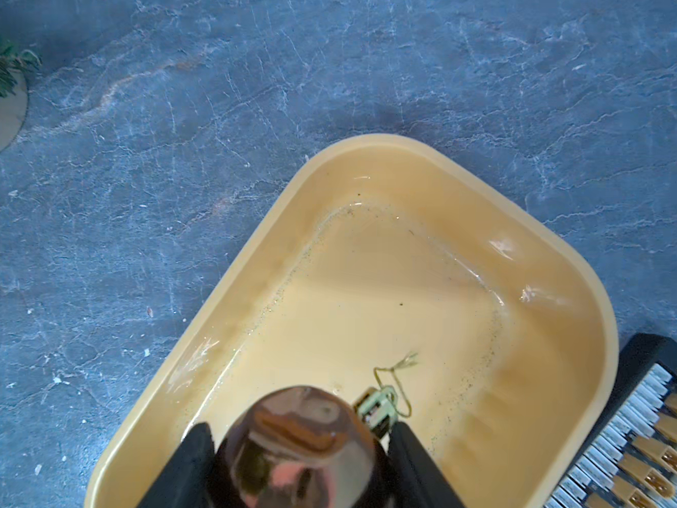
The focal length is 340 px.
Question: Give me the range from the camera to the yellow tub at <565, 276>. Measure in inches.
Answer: 7.0 inches.

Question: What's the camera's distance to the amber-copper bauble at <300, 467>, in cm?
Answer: 6.7 centimeters.

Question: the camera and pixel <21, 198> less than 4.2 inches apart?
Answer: No.

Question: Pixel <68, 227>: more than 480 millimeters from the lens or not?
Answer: No.

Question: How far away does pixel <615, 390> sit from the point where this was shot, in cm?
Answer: 21.5 centimeters.

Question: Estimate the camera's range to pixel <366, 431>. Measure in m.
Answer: 0.079 meters.

